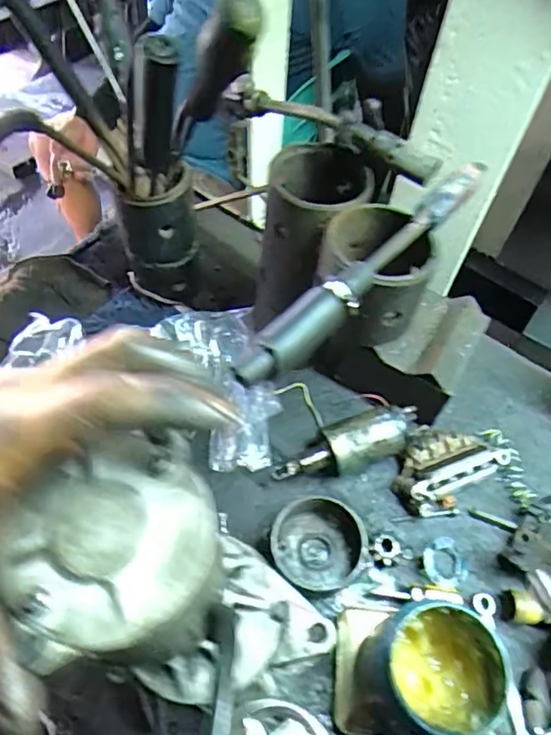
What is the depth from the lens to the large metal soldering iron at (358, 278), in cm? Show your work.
Edge pixels: (246, 386), (468, 164)
Physical span across the line of sight ≈ 22.9 cm
Apparent span = √((468 - 246)² + (386 - 164)²) = 314 px
Focal length ≈ 560 px
Depth = focal length · physical span / apparent span = 560 · 22.9 / 314 = 40.8 cm
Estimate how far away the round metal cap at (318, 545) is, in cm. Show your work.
Edge pixels: (269, 545), (368, 545)
Physical span across the line of sight ≈ 8.9 cm
Apparent span = 368 - 269 = 99 px
Depth = focal length · physical span / apparent span = 560 · 8.9 / 99 = 50.3 cm
